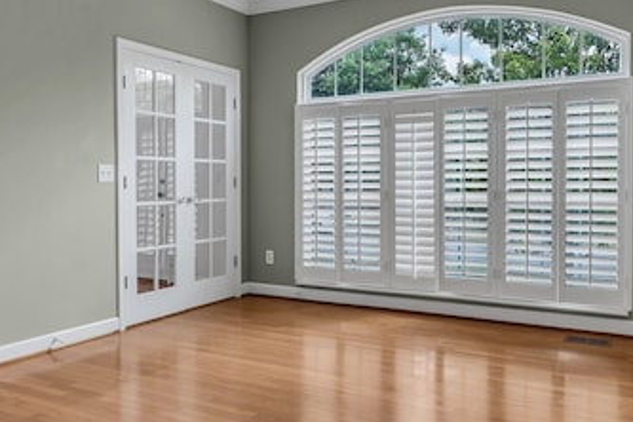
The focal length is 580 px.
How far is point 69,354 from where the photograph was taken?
153 inches

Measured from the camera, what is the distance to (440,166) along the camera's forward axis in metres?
4.67

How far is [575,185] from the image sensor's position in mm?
4084

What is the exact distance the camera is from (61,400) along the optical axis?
10.0 feet

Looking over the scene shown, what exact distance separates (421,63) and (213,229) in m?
2.35

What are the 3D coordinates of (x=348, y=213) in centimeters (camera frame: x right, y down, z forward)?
(30, 2, 515)

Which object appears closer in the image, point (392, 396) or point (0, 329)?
point (392, 396)

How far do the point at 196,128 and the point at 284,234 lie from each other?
127 centimetres

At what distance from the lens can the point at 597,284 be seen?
4051 mm

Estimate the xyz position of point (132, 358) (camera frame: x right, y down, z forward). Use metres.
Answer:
(-1.15, 0.92, 3.76)

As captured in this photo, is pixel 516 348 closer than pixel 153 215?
Yes

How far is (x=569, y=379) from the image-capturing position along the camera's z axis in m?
3.20

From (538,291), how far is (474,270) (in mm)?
516

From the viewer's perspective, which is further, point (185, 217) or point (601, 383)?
point (185, 217)

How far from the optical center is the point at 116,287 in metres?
4.40

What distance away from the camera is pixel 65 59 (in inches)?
157

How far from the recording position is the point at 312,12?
5299 millimetres

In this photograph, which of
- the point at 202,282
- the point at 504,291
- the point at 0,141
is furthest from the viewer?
the point at 202,282

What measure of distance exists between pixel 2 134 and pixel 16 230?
1.98 feet

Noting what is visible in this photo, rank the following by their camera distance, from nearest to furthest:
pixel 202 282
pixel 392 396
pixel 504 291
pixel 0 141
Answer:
pixel 392 396, pixel 0 141, pixel 504 291, pixel 202 282

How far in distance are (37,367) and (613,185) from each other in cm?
393

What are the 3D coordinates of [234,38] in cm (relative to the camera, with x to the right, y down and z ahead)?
(-76, -163, 551)

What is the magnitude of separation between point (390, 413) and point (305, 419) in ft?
1.34
